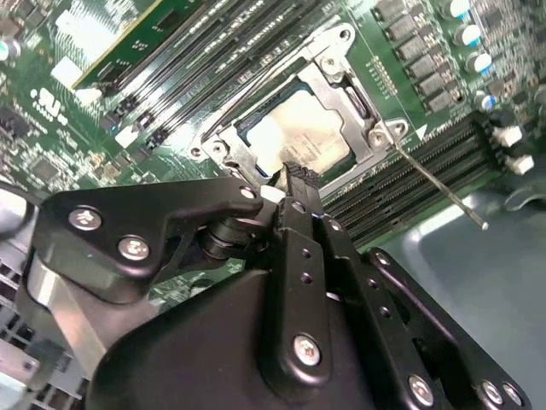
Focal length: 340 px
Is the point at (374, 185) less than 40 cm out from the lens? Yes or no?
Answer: Yes
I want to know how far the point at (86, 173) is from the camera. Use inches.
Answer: 7.4 in
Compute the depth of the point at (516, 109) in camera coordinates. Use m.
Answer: 0.175 m
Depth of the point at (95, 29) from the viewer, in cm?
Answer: 15.3 cm
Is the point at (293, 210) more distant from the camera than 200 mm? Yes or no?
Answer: No
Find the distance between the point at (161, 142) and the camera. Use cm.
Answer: 17.8 cm
